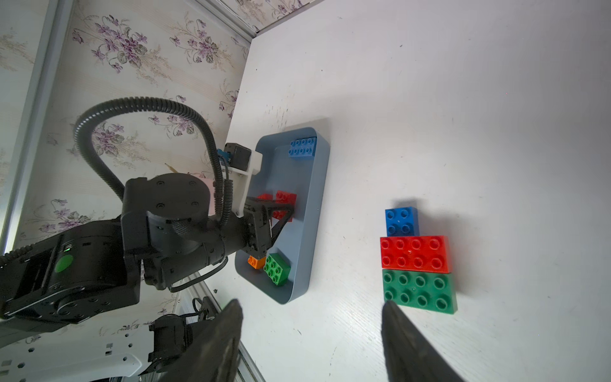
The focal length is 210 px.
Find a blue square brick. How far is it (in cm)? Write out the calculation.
Position in the image: (401, 220)
Edges: (386, 223), (417, 221)
Size in pixels = sqrt((417 - 386)**2 + (223 - 221)**2) = 31 px
Actual size ~ 3.4 cm
Distance from the camera = focal length * actual size / size in pixels = 210 * 3.4 / 31 = 23.0 cm
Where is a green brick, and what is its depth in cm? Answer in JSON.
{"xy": [420, 290], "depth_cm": 20.8}
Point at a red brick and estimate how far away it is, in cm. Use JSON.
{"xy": [414, 253], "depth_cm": 21.7}
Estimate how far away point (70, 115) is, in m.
0.508
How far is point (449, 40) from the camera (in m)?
0.266
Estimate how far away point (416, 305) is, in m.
0.208
